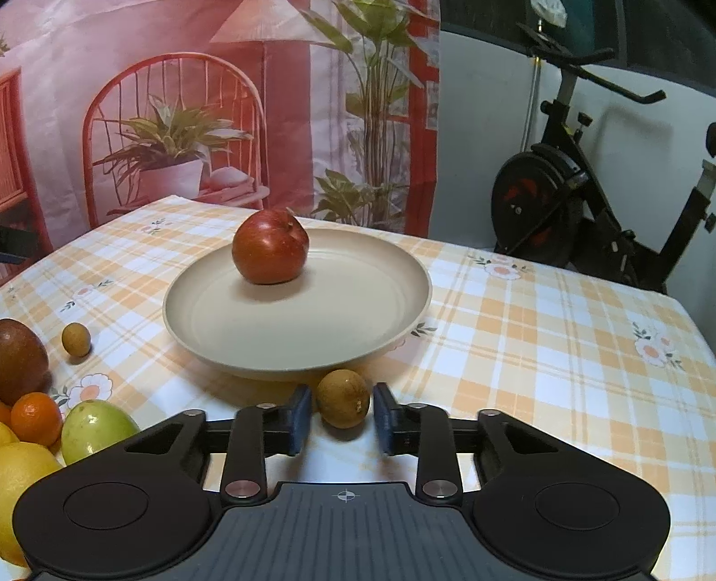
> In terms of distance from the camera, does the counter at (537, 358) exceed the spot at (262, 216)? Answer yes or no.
No
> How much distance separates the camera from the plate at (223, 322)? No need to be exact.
0.23 metres
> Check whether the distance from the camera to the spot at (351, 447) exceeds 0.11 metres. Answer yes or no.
Yes
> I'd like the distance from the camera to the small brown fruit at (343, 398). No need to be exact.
0.13 metres
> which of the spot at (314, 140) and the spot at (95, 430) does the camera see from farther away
The spot at (314, 140)
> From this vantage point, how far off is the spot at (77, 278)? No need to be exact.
0.30 metres
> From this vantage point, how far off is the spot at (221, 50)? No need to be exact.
0.53 metres
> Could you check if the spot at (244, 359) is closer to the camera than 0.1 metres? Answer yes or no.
No
